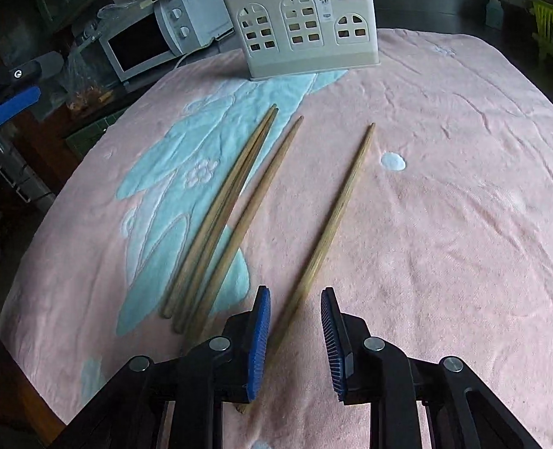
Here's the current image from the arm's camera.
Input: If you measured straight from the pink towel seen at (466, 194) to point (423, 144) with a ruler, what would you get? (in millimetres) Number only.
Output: 61
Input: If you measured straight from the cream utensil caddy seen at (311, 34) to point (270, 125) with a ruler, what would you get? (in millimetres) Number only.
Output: 158
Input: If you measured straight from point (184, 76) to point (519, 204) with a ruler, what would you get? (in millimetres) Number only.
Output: 622
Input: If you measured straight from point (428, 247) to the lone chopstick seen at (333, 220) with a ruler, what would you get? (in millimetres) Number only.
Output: 64
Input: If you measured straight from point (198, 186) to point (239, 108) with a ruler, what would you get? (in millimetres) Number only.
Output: 132
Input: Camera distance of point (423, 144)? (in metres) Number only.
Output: 0.191
